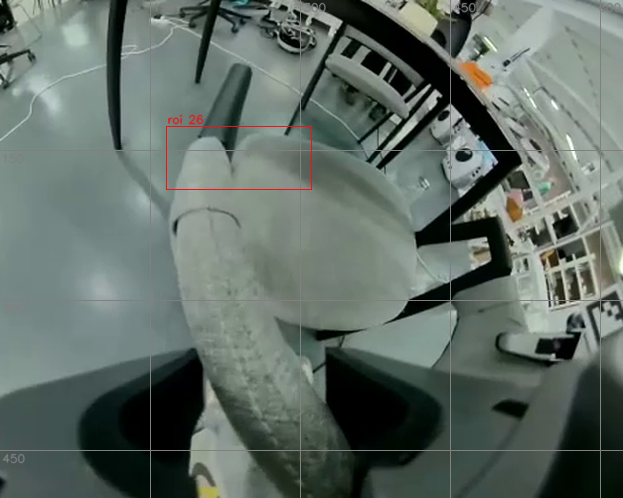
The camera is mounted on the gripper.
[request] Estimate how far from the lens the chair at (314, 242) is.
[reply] 33.1cm or so.
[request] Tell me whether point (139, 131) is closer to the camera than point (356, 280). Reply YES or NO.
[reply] NO
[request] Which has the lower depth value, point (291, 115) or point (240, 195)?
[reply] It's point (240, 195).
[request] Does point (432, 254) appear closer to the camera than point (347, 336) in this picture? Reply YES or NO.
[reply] NO
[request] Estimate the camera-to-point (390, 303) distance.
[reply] That's 37.9cm.
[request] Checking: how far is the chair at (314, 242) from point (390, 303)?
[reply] It comes to 18.8cm.
